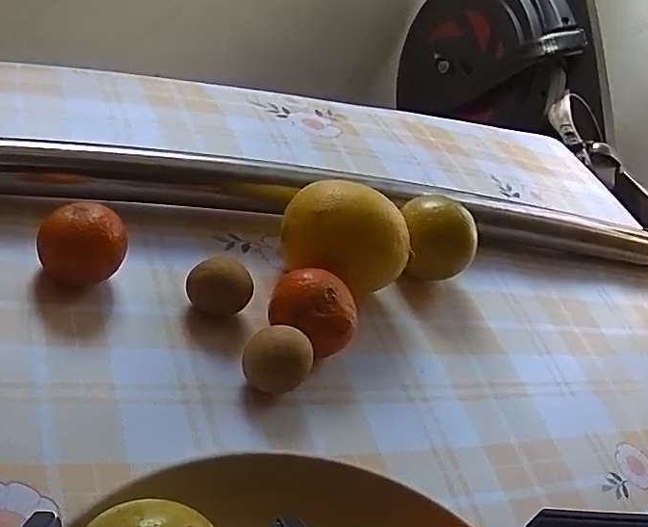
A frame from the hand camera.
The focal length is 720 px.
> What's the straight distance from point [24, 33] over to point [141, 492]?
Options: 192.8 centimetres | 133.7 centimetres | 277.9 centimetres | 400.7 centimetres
133.7 centimetres
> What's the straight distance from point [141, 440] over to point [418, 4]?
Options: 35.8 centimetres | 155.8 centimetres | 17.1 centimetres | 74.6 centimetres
155.8 centimetres
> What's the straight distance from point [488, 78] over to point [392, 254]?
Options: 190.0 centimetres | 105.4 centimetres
105.4 centimetres
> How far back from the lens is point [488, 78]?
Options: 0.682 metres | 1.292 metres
1.292 metres
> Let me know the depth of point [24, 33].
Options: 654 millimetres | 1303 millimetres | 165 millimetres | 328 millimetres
1303 millimetres
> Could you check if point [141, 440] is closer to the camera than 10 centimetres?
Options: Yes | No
No
